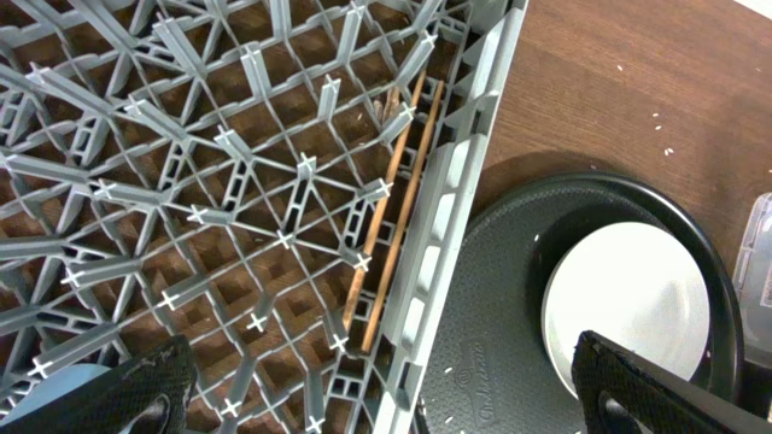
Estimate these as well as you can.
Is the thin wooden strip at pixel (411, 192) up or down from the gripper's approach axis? The gripper should go down.
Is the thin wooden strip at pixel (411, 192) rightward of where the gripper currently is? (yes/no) Yes.
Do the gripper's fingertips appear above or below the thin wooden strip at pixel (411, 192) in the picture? In the picture, the gripper's fingertips are below the thin wooden strip at pixel (411, 192).
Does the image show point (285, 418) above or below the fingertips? Point (285, 418) appears below the fingertips in the image.
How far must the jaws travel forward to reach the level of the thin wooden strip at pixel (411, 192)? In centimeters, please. I'd say 24.4 centimeters.
